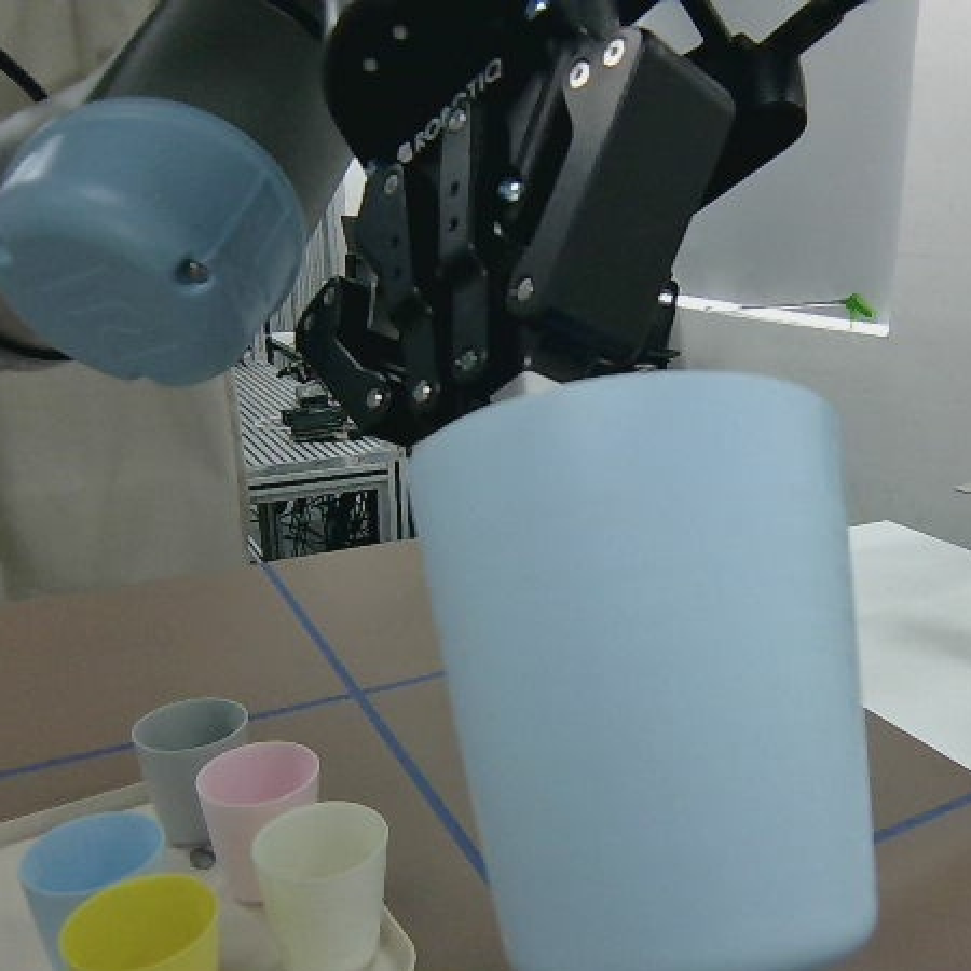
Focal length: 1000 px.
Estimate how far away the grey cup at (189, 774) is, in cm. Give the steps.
Real span ~ 10.2 cm
Edge pixels: (189, 700), (189, 844)
Span in pixels = 844 - 700 = 144 px
Distance from the camera = focal length * real span / span in pixels = 1000 * 10.2 / 144 = 70.8 cm
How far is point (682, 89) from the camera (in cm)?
20.8
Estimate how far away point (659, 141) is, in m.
0.208
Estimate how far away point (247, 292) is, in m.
0.269
